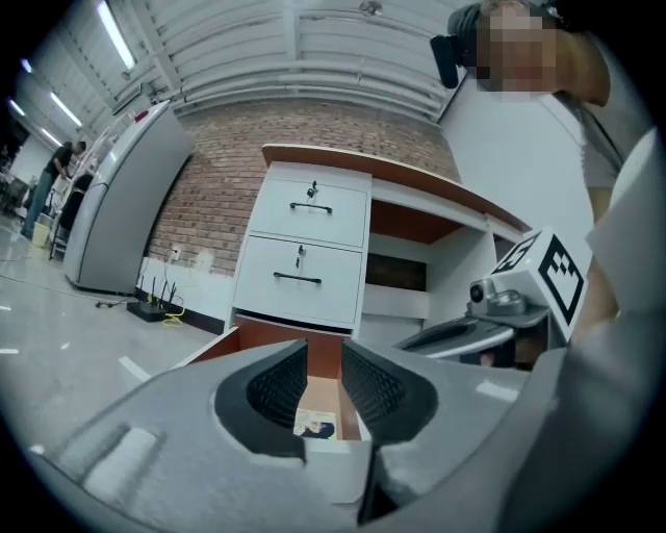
**Out of point x=260, y=255 and point x=286, y=129, which one is the farther away? Return JSON.**
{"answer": "point x=286, y=129"}

**What's the z-distance of the drawer seen at x=311, y=350 from the camera? Use millimetres. No need to be exact. Return JSON.**
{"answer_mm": 361}

**From where this photo was taken, how far away is point x=311, y=148? Use millimetres. No need to be exact. Return JSON.**
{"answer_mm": 392}

**From where this photo was taken, how far away is point x=323, y=352? Use millimetres. No need to be exact. Return JSON.**
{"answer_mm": 360}

**how far is it point x=372, y=301 to the drawer seen at x=311, y=350
Use millimetres. No need to be exact. Return JSON.**
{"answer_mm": 491}

**How far back from the lens is point x=360, y=158? Use millimetres. No need to be exact. Return JSON.**
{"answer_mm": 404}

**Point x=372, y=301 and point x=222, y=183: which one is nearer to the camera? Return JSON.**
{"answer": "point x=372, y=301"}

